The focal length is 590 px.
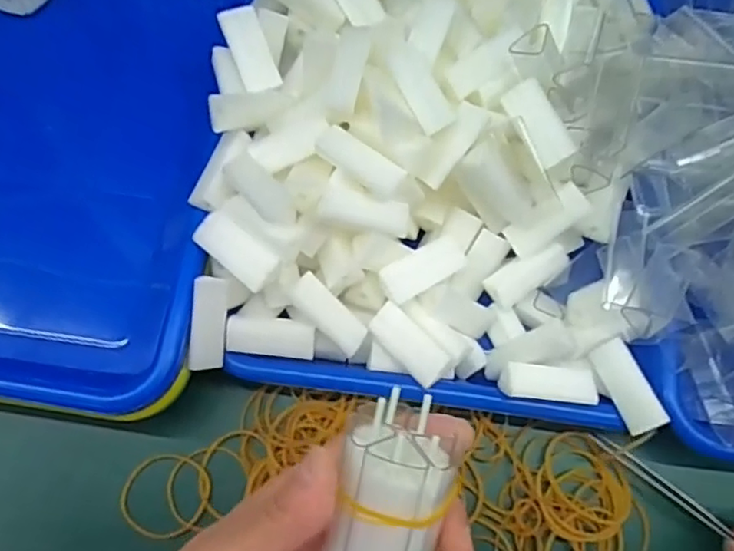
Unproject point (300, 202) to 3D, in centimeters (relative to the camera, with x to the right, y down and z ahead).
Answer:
(-3.3, -3.6, 28.7)

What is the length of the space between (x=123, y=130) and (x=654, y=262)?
0.336 m

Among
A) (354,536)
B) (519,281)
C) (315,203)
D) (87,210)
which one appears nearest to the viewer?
(354,536)

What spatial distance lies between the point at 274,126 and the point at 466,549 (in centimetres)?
22.1

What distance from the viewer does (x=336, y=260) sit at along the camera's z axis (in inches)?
11.77

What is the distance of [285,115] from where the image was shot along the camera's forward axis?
1.016ft

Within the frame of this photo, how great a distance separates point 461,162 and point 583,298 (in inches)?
3.75

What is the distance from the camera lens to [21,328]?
12.10 inches

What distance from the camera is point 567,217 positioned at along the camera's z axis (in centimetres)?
31.0

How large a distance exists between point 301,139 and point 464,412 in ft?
0.561

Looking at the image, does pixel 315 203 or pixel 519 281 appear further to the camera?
pixel 519 281

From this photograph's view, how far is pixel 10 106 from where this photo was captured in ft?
1.231

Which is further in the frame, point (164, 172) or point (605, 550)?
point (164, 172)

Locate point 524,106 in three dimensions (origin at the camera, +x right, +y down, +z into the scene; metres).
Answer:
(0.080, -0.086, 0.299)

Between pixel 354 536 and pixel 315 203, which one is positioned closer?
pixel 354 536

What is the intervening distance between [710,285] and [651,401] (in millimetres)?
71

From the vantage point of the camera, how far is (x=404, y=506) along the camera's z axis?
192 mm

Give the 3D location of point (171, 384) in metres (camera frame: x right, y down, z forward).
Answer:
(-0.097, 0.054, 0.290)

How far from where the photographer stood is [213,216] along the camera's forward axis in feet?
0.965

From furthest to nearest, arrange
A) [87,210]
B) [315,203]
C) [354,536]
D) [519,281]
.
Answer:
1. [87,210]
2. [519,281]
3. [315,203]
4. [354,536]

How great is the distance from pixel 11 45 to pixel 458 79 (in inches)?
11.80

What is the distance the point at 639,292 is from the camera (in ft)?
0.993

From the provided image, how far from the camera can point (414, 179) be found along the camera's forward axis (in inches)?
11.85
